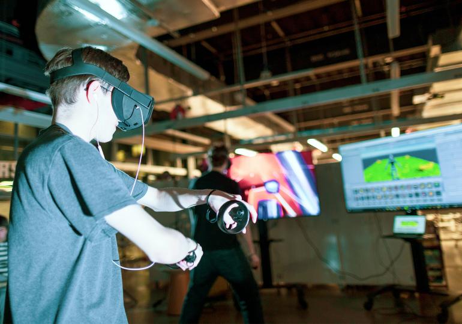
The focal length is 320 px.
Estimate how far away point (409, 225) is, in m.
2.89
